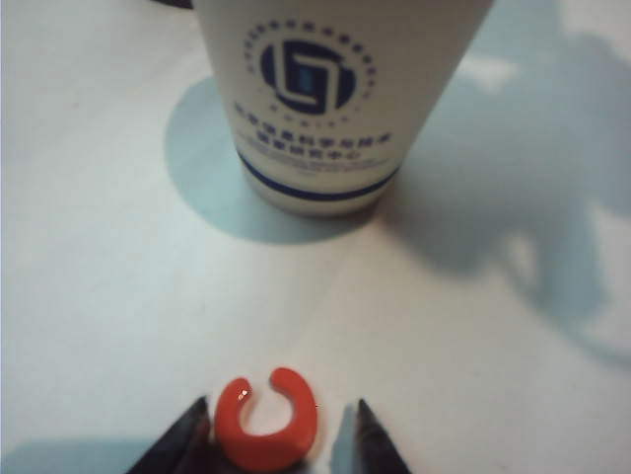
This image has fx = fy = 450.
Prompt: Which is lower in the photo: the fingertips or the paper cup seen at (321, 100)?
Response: The fingertips.

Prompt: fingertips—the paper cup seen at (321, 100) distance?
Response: 6.6 cm.

